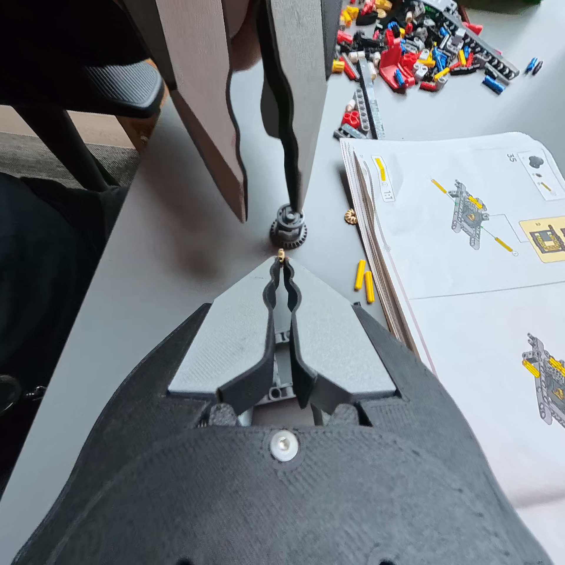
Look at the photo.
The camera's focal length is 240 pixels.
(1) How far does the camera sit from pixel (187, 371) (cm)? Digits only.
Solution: 6.9
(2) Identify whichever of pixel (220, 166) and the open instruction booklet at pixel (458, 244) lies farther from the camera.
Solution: open instruction booklet at pixel (458, 244)
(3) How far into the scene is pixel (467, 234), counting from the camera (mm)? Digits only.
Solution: 191
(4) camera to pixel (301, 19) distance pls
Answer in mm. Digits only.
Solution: 105
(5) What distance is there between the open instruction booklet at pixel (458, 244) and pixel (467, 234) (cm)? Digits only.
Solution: 1.4
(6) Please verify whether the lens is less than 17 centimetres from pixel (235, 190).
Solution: Yes.
